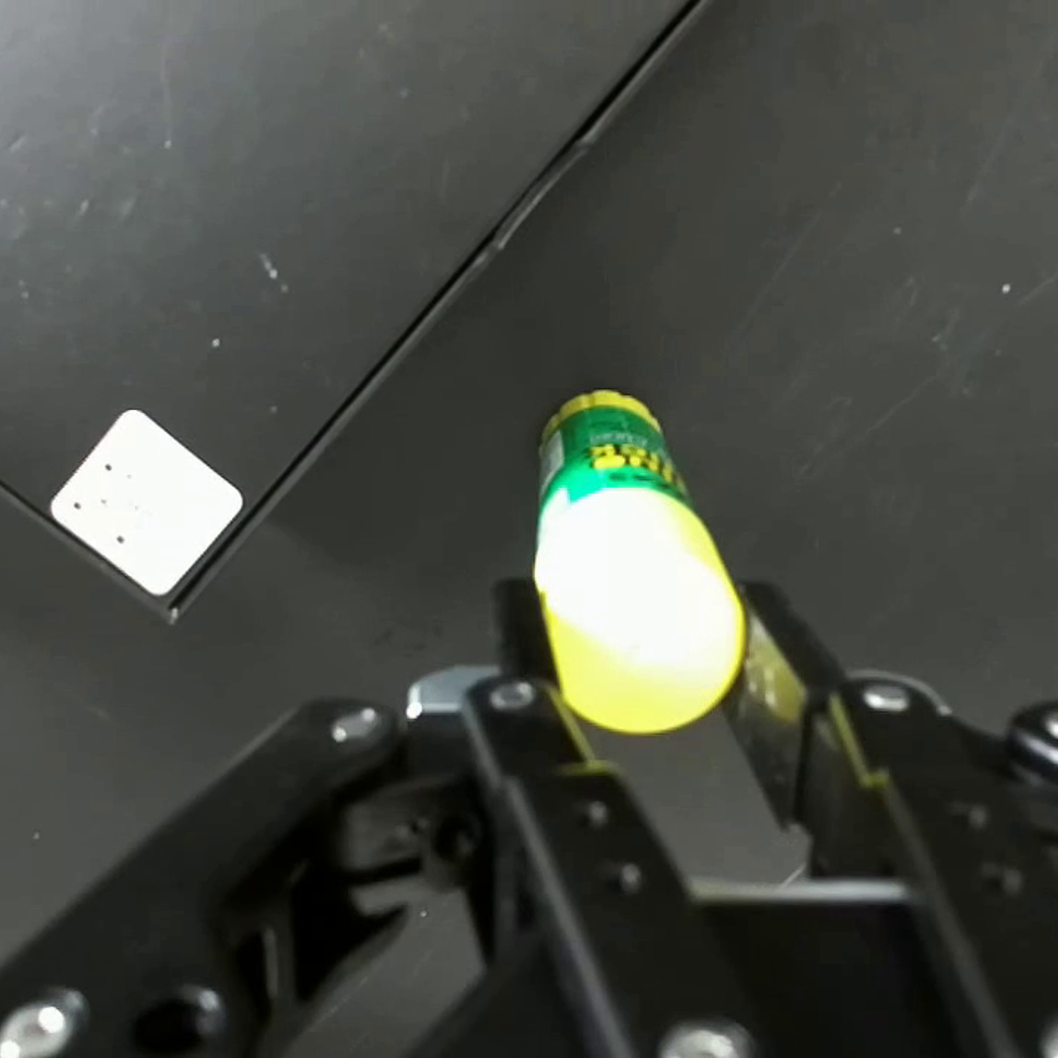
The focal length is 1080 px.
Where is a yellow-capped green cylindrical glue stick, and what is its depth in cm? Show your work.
Pixel: (641, 604)
Edges: (536, 584), (710, 540)
Span in the image = √((710 − 536)² + (584 − 540)²) = 179 px
Physical span ≈ 2.7 cm
Distance = focal length × physical span ÷ span in the image = 1080 × 2.7 ÷ 179 = 16.3 cm
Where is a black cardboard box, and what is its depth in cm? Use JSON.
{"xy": [112, 218], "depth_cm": 17.5}
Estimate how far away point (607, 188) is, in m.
0.247
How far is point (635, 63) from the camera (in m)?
0.167
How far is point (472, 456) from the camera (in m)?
0.268
